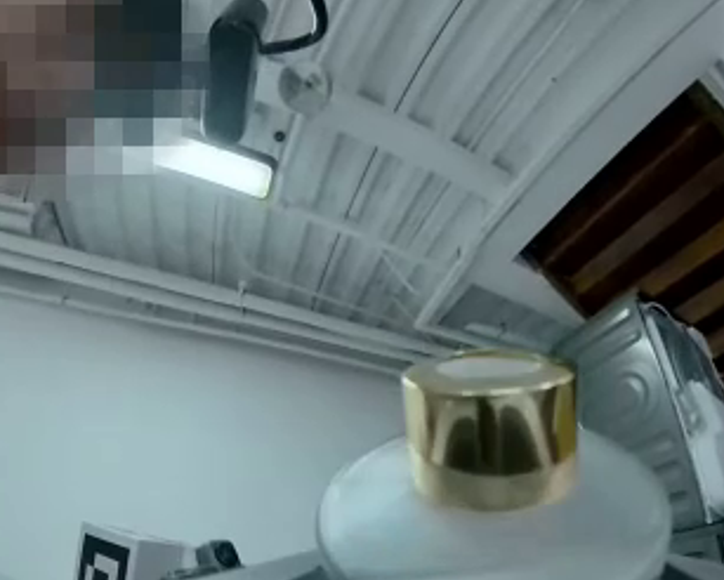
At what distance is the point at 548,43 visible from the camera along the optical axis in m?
1.299

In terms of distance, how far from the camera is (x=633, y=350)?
3.106 feet

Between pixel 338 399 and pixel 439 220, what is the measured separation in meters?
1.408

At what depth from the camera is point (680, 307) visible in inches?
58.96

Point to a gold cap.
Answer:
(494, 427)

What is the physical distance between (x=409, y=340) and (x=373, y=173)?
3.854 ft

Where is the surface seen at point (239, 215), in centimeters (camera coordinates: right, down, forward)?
(-72.5, -43.8, 224.8)

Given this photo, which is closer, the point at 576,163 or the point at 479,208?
the point at 576,163

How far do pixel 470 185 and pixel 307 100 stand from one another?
0.842 meters

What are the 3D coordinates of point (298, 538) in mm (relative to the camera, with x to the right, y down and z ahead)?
(-480, 1420, 1896)

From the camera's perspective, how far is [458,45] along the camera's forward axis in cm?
141.7

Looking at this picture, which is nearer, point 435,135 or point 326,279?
point 435,135

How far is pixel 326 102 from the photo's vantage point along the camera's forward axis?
1346mm

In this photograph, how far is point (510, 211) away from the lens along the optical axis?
167.9 centimetres

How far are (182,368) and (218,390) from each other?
270 millimetres

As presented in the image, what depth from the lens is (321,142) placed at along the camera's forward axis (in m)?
1.852

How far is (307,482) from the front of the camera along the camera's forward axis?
2.124m

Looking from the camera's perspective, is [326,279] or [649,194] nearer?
[649,194]
